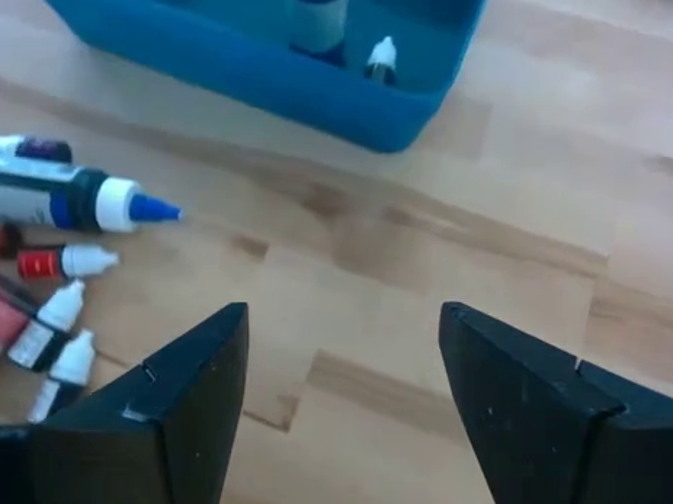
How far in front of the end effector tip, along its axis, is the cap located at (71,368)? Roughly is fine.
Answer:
4 inches
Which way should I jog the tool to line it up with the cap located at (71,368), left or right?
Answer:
left
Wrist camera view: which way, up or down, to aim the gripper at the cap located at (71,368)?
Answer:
down
